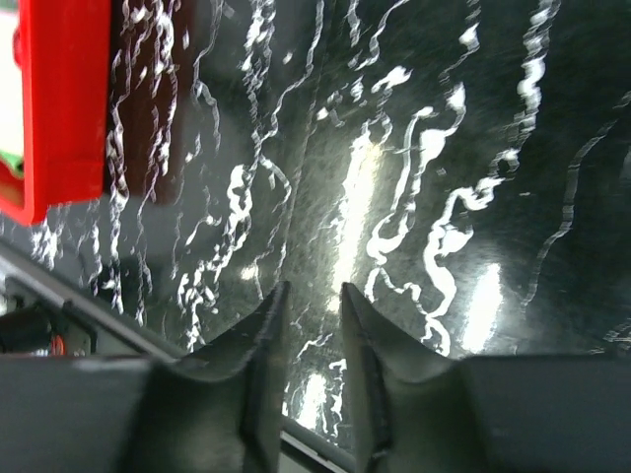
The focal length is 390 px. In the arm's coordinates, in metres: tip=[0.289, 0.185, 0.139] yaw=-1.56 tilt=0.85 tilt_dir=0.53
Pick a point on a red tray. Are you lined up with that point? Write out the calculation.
Red tray: pixel (62, 36)
Where the gripper would land if lowered vertically: (409, 242)
Error right in the image: about -0.276 m
Error up in the image: about 0.160 m
Image right, in the arm's axes = (cos(yaw), sin(yaw)) = (cos(-1.56), sin(-1.56)) = (0.011, -1.000)
Image up, in the arm's axes = (-sin(yaw), cos(yaw)) = (1.000, 0.011)
Move = error right * image right + error up * image up = -0.276 * (0.011, -1.000) + 0.160 * (1.000, 0.011) = (0.157, 0.278) m
Target = tip + move = (0.289, 0.185) + (0.157, 0.278) = (0.446, 0.463) m
Distance to move = sqrt(0.157^2 + 0.278^2) = 0.319 m
Lined up (within 0.02 m)? 0.319 >= 0.02, so no
